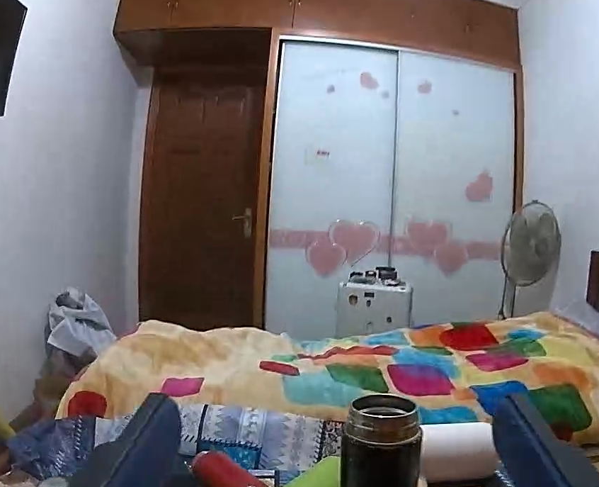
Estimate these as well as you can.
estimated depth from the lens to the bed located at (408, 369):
107.2 cm
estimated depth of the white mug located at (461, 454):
49.8 cm
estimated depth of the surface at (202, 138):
300.5 cm
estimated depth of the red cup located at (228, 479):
45.0 cm
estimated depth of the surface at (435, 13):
238.6 cm
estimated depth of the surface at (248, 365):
97.9 cm
